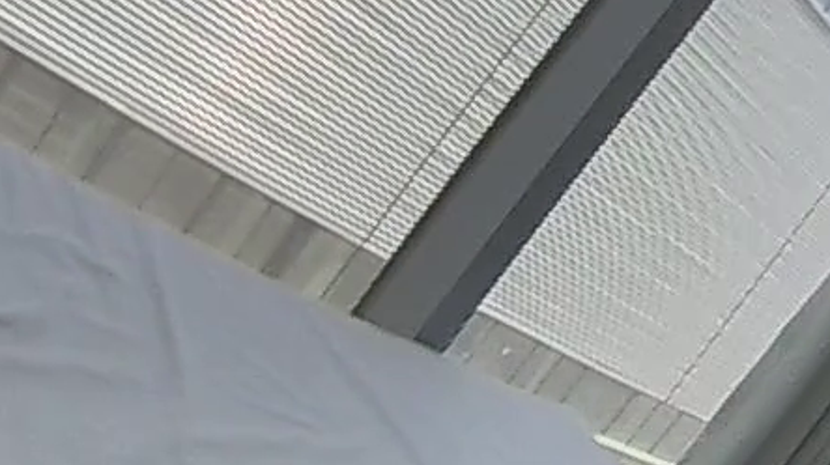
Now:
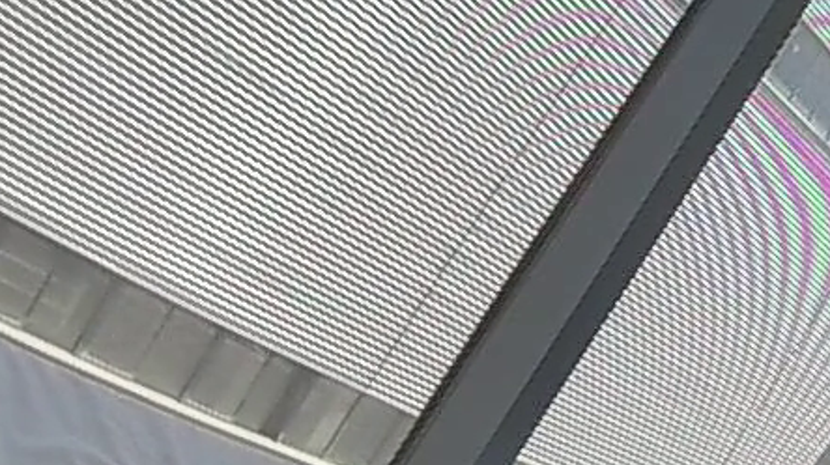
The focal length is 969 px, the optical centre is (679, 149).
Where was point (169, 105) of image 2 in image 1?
out of view
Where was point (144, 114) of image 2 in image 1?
out of view
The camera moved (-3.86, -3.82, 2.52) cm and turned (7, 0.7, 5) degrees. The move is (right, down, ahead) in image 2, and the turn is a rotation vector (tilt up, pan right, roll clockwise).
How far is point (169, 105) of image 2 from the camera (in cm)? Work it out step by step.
Same point in image 1: out of view, so can't triangulate
Depth ≈ 110.4 cm
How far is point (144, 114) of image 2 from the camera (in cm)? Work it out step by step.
Same point in image 1: out of view, so can't triangulate
Depth ≈ 108.8 cm
